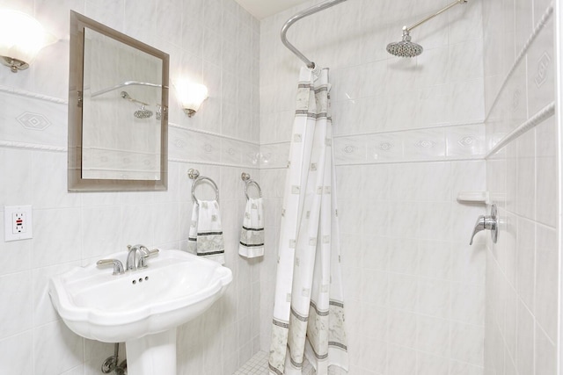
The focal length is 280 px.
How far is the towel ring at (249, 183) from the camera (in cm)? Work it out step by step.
Edges: (242, 172), (248, 198)
Physical size ≈ 20.1 cm
Apparent size = √((248 − 242)² + (198 − 172)²) = 27 px
Depth = focal length × physical size / apparent size = 280 × 20.1 / 27 = 208.4 cm
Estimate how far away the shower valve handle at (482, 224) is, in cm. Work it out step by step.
Edges: (493, 204), (493, 242)
Physical size ≈ 15.0 cm
Apparent size = 242 − 204 = 38 px
Depth = focal length × physical size / apparent size = 280 × 15.0 / 38 = 110.5 cm
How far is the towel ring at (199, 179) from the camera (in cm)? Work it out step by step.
Edges: (196, 169), (196, 203)
Physical size ≈ 20.1 cm
Apparent size = 203 − 169 = 34 px
Depth = focal length × physical size / apparent size = 280 × 20.1 / 34 = 165.5 cm
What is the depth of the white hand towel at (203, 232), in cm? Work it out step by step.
Edges: (205, 200), (207, 258)
Physical size ≈ 33.5 cm
Apparent size = √((207 − 205)² + (258 − 200)²) = 58 px
Depth = focal length × physical size / apparent size = 280 × 33.5 / 58 = 161.7 cm
